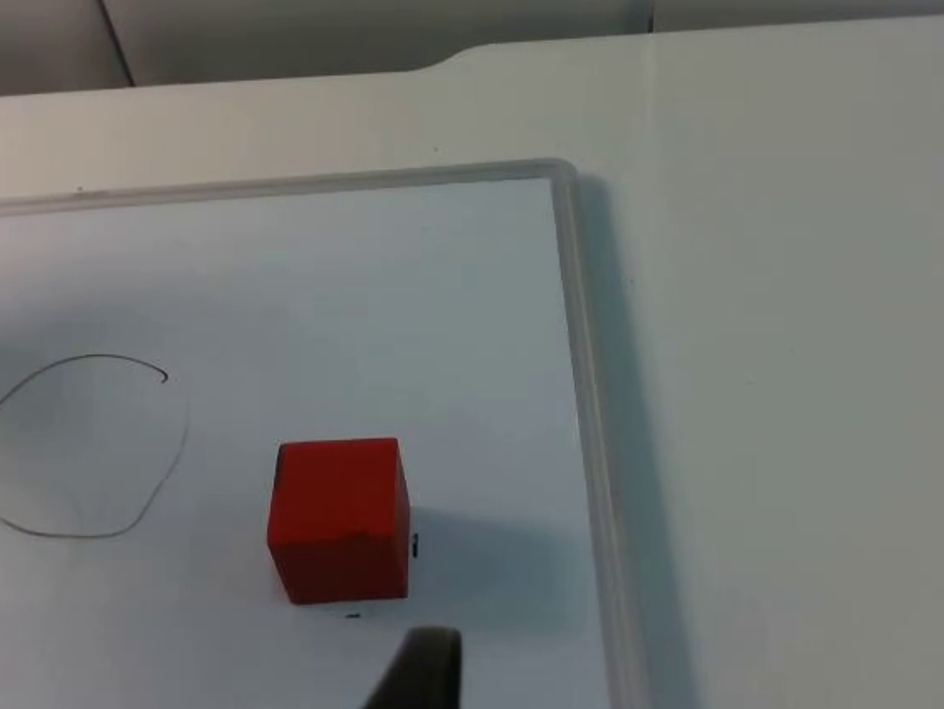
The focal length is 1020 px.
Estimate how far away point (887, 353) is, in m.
0.517
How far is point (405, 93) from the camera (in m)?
0.709
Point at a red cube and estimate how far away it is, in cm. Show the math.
Location: (343, 518)
Opposite edges: (334, 440), (342, 599)
Apparent size = √((342 - 334)² + (599 - 440)²) = 159 px
True size ≈ 6.7 cm
Distance = focal length × true size / apparent size = 1020 × 6.7 / 159 = 43.0 cm
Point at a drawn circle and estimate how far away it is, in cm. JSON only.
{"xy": [76, 446], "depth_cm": 50.2}
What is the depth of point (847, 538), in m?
0.447
